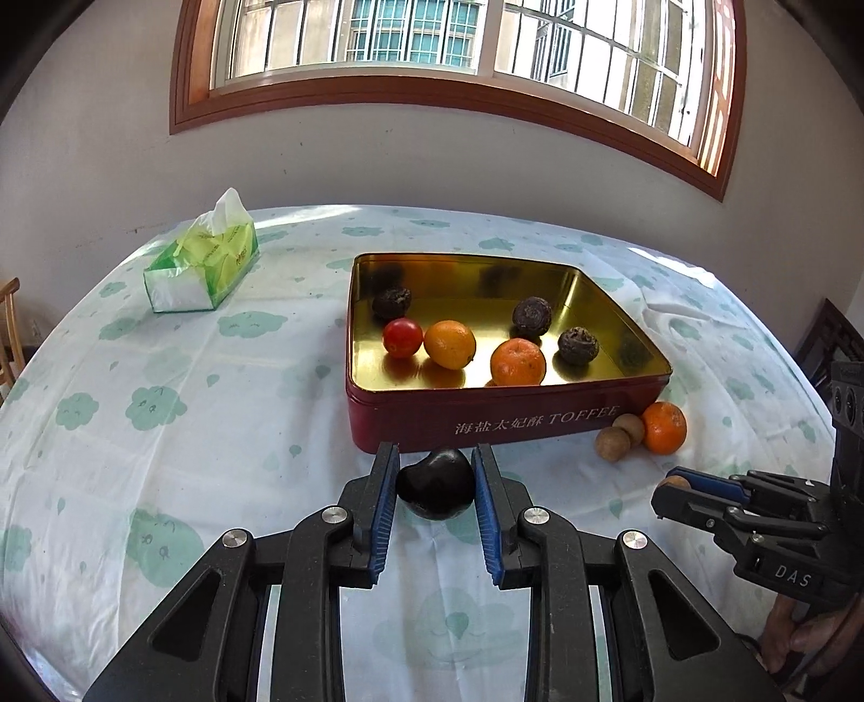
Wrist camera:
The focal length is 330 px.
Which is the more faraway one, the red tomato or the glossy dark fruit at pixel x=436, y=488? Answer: The red tomato is more distant.
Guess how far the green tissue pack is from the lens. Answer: 25.5 cm or so.
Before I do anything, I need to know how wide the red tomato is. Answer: Maybe 3.0 cm.
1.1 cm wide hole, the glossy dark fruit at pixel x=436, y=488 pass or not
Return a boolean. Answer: false
